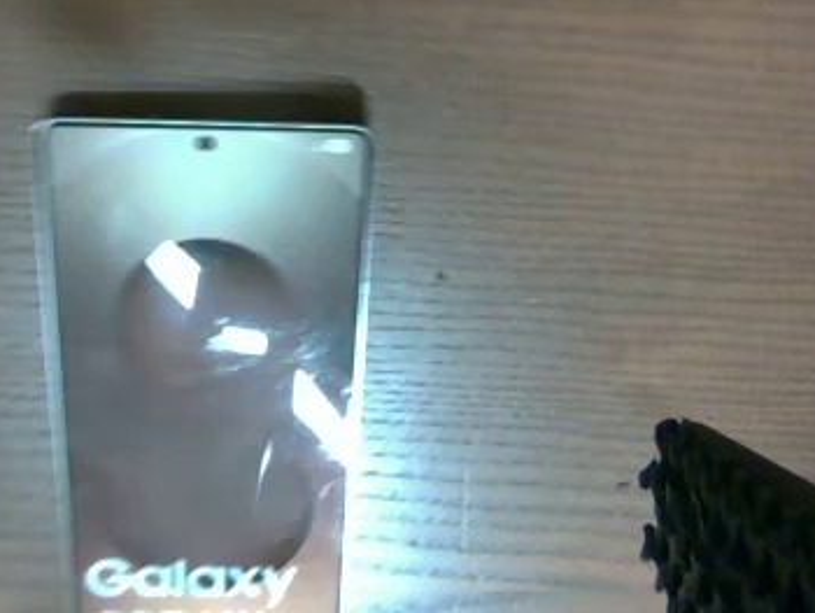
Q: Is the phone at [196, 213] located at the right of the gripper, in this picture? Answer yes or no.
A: No.
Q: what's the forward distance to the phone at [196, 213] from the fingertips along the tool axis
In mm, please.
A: 91 mm.
